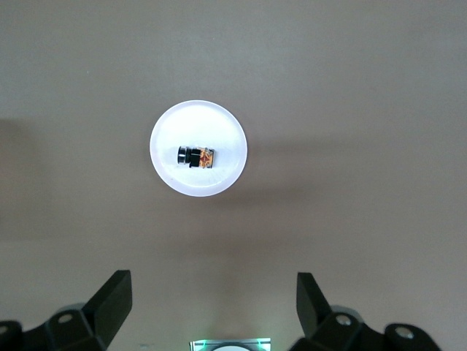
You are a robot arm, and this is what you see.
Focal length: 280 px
small white plate in frame = Yes.
